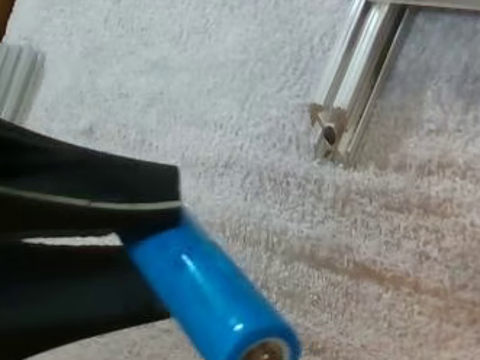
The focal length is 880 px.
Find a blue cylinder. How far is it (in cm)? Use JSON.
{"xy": [250, 349], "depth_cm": 17.2}
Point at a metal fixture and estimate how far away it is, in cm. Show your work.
Location: (370, 38)
Opposite edges: (321, 158), (382, 4)
Apparent size = sqrt((382 - 321)^2 + (158 - 4)^2) = 166 px
Real size: about 8.4 cm
Depth = focal length * real size / apparent size = 880 * 8.4 / 166 = 44.5 cm
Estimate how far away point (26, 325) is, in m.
0.204
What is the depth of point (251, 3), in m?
0.557
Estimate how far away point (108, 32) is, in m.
0.660
